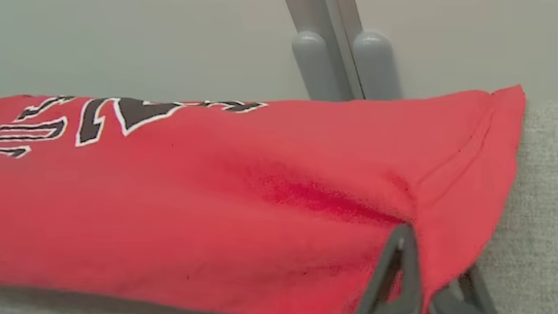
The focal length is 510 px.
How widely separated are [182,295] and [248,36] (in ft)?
1.494

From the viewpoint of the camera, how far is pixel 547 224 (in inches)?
6.00

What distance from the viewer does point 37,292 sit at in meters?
0.198

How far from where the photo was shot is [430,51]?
1.673 ft

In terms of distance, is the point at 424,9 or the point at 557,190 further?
the point at 424,9

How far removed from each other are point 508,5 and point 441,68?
0.096 m

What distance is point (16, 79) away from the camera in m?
0.734

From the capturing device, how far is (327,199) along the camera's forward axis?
15.2 cm

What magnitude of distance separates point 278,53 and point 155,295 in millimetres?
447

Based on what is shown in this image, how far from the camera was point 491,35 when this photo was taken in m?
0.474

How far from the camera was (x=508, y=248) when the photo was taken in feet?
0.492

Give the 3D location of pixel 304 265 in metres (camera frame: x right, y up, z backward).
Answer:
(0.007, -0.031, -0.145)

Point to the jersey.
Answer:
[161,209]

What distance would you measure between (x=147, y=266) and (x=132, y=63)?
1.732ft

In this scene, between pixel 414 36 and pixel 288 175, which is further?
pixel 414 36

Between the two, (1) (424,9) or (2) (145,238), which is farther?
(1) (424,9)

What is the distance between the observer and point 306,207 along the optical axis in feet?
0.514

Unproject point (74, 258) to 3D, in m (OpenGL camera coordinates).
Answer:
(-0.063, -0.033, -0.179)
